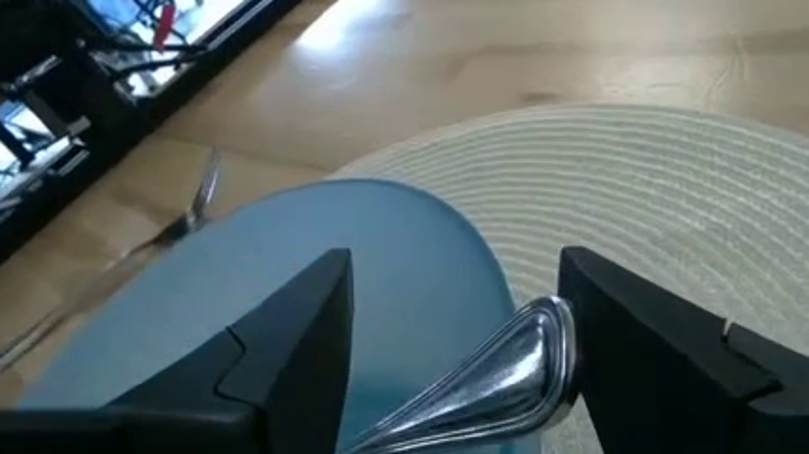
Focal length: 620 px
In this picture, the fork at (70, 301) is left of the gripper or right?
Left.

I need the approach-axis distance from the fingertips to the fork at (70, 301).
22.9 cm.

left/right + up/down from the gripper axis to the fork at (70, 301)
22.0 cm left and 14.8 cm down.

